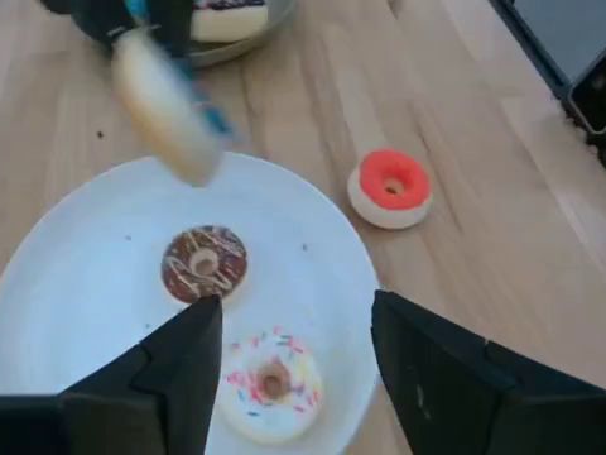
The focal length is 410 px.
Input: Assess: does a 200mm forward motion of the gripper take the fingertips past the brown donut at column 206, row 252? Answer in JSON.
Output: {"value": true}
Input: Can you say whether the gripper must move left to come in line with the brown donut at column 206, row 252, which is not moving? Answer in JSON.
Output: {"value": true}
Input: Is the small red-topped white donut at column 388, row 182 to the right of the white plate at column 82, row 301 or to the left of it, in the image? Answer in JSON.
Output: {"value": "right"}
